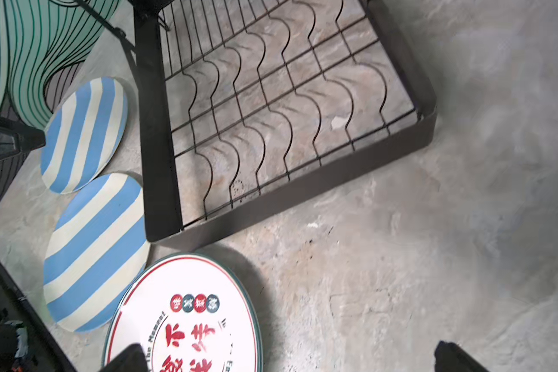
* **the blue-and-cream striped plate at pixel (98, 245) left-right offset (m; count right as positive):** -0.265
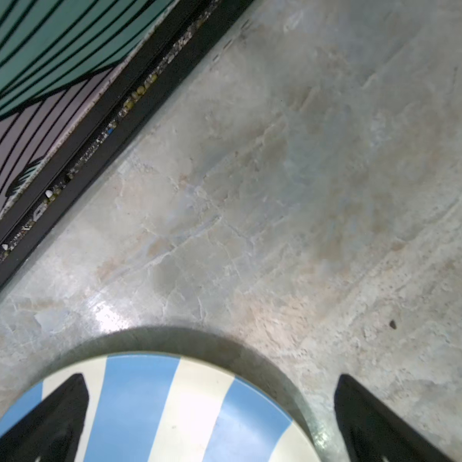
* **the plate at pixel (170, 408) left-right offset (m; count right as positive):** -0.023
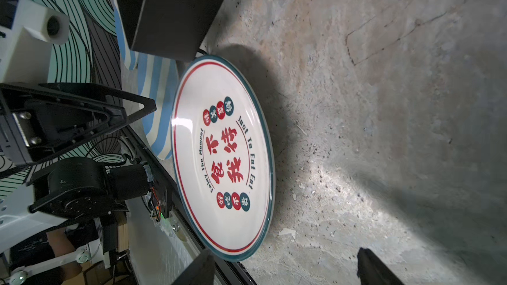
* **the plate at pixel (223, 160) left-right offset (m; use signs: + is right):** -0.068
